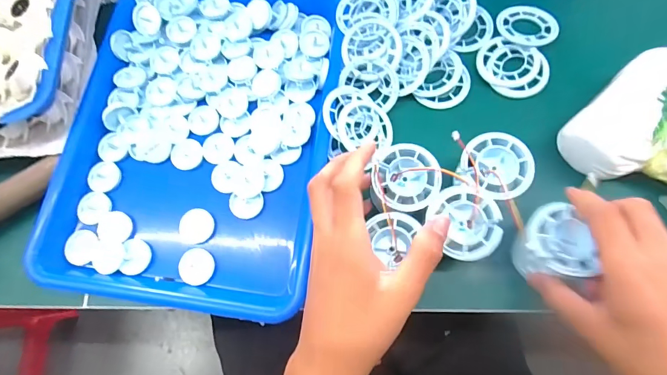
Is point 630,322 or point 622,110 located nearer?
point 630,322

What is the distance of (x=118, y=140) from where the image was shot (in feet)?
1.28

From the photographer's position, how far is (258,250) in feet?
1.19

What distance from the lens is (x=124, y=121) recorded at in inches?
15.14

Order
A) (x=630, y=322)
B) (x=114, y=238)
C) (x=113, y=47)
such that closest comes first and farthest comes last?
(x=630, y=322) < (x=114, y=238) < (x=113, y=47)

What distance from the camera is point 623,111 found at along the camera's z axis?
314mm

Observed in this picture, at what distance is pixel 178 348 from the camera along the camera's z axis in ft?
3.43

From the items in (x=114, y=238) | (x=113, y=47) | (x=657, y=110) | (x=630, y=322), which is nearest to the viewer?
(x=630, y=322)

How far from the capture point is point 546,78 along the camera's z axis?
37.3 centimetres

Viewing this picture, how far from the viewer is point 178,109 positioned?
1.294 ft

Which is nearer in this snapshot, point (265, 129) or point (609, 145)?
point (609, 145)

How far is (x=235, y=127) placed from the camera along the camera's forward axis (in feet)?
1.26

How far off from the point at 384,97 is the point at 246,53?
0.496 feet

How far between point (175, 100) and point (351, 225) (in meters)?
0.25

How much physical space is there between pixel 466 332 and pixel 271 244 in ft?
0.96

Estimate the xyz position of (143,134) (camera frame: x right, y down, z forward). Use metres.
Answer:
(-0.189, -0.053, 0.386)

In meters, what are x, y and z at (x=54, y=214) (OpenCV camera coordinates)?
(-0.255, 0.025, 0.355)

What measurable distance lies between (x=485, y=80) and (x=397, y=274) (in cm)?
23.1

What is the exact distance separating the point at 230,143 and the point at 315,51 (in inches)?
5.08

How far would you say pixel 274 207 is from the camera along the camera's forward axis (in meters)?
0.37

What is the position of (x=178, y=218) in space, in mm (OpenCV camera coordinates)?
(-146, 29, 365)

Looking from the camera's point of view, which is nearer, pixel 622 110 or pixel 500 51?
pixel 622 110

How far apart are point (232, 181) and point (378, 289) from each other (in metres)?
0.18
